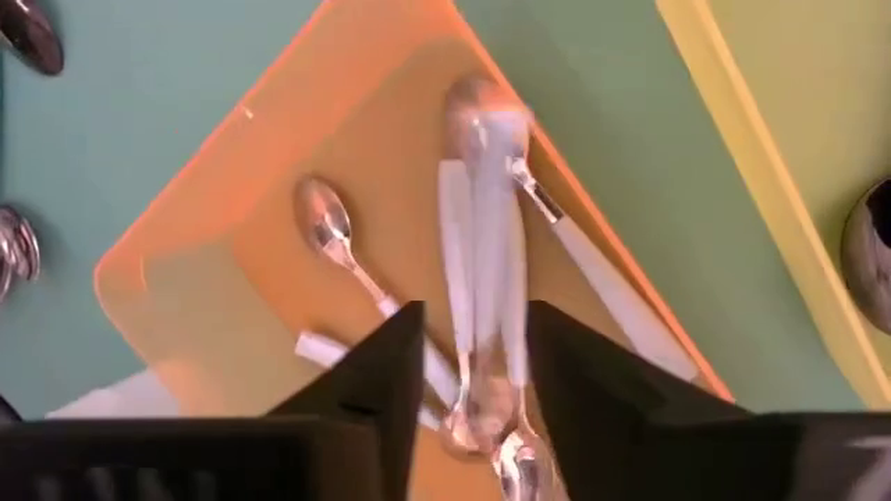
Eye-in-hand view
Suppose a fan blew on the handle at <655, 341> from the side that faces away from the centre of the picture. Which way would it get pushed, right or left? Answer: Left
Which way should a virtual pan shift the view, right or left, so that the spoon at <868, 227> drifts toward the edge? Answer: Left
Would pushing the handle at <655, 341> to the left, as seen from the camera, move it toward the spoon at <868, 227>? Answer: No
